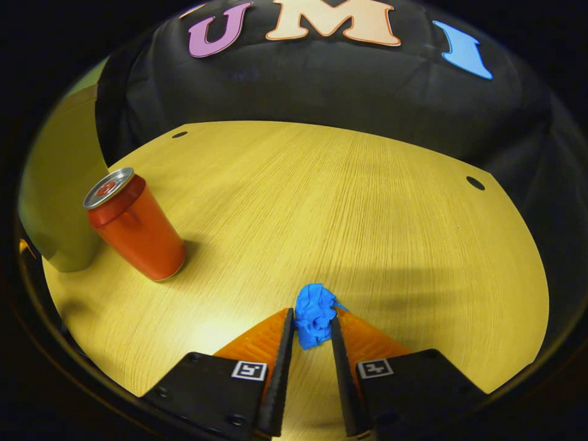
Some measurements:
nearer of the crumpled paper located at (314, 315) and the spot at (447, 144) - The crumpled paper located at (314, 315).
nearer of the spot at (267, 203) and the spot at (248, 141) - The spot at (267, 203).
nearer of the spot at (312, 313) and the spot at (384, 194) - The spot at (312, 313).
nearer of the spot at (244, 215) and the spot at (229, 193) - The spot at (244, 215).
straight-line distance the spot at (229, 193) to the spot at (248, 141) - 9.1 inches.
